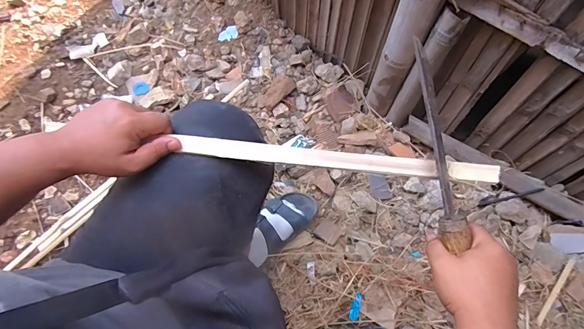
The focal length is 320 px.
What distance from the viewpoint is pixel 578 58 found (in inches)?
20.71

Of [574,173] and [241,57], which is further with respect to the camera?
[241,57]

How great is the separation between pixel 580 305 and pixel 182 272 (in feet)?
2.833

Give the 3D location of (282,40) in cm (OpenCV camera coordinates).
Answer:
(-2.7, -36.5, 94.1)

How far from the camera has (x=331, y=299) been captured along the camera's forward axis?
675 mm

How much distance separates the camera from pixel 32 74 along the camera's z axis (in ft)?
3.178

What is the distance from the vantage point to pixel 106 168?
36.9 centimetres

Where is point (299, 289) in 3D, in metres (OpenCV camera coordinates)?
(0.016, 0.269, 0.689)

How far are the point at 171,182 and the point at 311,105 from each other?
558 mm

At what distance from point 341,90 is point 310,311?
56.1 cm

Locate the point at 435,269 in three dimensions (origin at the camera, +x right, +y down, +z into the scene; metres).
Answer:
(0.158, 0.115, 0.351)

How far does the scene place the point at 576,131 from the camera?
0.631 metres

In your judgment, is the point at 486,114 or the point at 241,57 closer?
the point at 486,114

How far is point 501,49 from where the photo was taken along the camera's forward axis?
1.971 feet

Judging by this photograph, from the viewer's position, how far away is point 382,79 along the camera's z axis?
75.9 cm

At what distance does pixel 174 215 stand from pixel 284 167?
437 mm

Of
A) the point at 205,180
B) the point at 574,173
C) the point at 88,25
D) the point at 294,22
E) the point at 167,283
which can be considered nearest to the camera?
the point at 167,283

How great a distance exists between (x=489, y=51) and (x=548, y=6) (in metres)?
0.116

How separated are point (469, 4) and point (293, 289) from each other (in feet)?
2.122

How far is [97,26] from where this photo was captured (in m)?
1.033

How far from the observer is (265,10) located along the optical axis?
0.948 metres

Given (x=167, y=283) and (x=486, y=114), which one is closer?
(x=167, y=283)

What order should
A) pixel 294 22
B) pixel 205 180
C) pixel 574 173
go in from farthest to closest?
pixel 294 22, pixel 574 173, pixel 205 180
